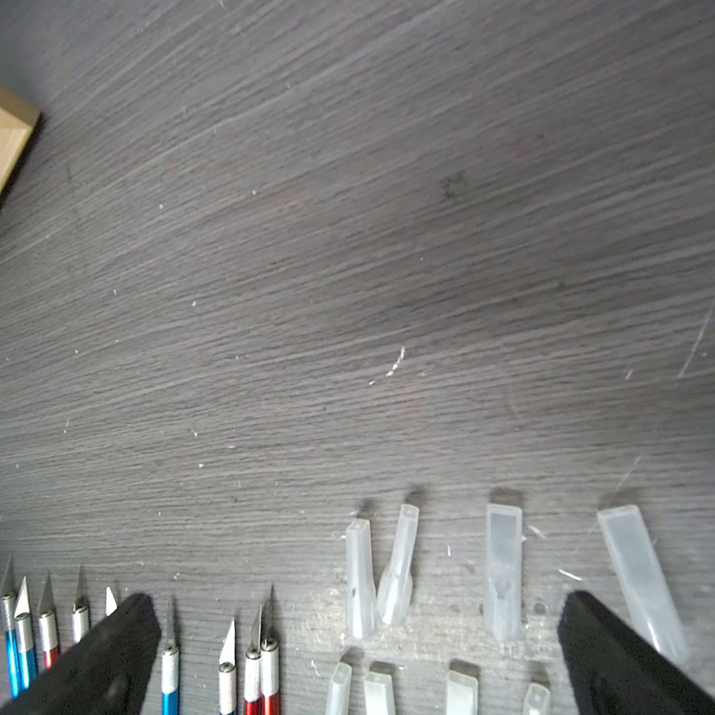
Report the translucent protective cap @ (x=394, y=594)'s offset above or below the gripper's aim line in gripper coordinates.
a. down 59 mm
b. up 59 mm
a
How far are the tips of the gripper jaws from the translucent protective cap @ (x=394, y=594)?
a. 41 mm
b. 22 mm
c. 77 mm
c
